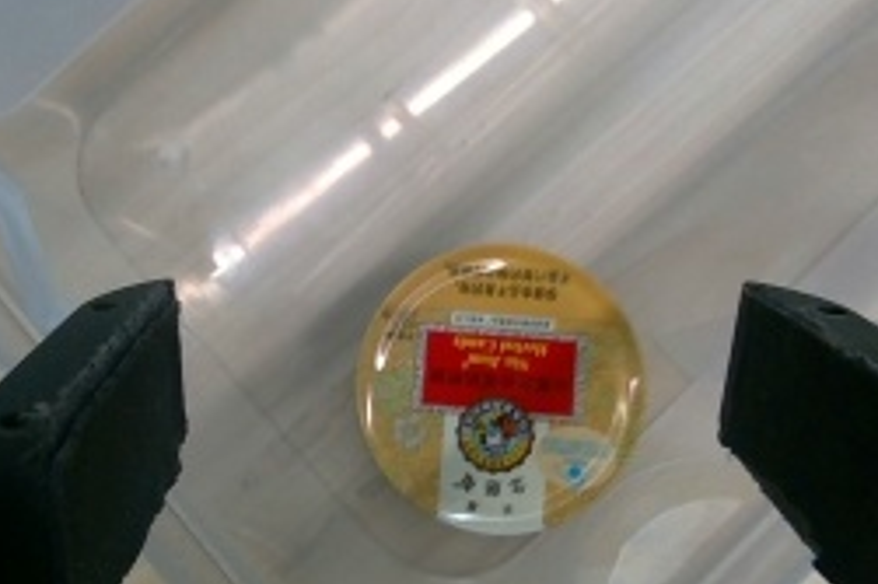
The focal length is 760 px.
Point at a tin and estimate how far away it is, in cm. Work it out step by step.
Pixel: (501, 386)
Edges: (500, 246), (500, 533)
Apparent span = 533 - 246 = 287 px
Physical span ≈ 6.9 cm
Depth = focal length × physical span / apparent span = 760 × 6.9 / 287 = 18.3 cm
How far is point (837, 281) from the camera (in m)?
0.208
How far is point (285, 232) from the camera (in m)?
0.219
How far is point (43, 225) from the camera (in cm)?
22.4
